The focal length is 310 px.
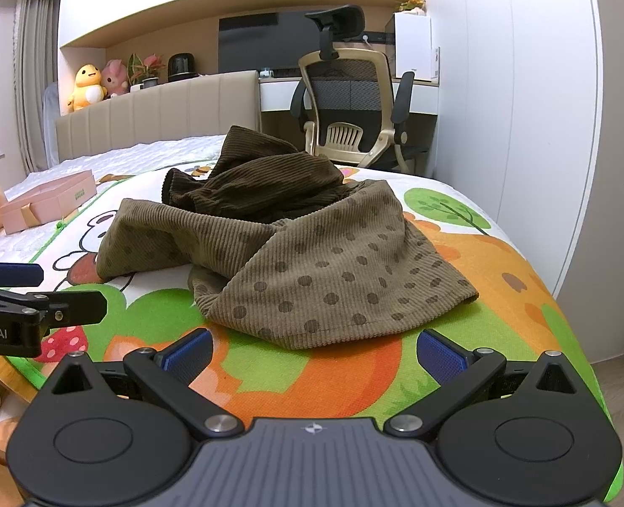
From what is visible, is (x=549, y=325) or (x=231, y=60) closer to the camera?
(x=549, y=325)

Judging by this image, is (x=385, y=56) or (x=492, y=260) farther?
(x=385, y=56)

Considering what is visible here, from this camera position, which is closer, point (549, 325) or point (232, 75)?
point (549, 325)

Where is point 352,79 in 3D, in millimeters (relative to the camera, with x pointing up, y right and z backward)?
(824, 191, -1333)

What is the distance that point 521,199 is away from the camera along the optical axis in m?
0.77

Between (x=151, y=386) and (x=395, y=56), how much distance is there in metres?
1.85

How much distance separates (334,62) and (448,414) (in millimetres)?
1374

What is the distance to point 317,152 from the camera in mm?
1428

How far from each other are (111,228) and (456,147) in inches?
54.43

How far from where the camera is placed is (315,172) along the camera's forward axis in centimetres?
38.6

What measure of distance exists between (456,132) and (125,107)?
1.77m

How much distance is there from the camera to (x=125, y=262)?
11.38 inches

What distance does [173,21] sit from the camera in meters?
1.57

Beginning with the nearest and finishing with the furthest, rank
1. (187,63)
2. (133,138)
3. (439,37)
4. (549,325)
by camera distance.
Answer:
(549,325) → (439,37) → (133,138) → (187,63)

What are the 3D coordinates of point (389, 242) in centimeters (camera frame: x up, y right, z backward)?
(1.1, 7.4, -29.8)

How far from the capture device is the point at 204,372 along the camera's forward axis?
0.20 metres

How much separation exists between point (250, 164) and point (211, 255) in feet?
0.39

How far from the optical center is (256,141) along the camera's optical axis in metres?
0.36

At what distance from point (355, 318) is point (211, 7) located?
6.960ft

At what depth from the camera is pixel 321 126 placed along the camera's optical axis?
56.91 inches

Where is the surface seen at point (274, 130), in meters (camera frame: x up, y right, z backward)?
(0.685, -0.209, -1.661)

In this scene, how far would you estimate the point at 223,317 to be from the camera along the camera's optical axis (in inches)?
8.72

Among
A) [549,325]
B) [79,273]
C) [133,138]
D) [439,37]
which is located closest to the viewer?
[549,325]
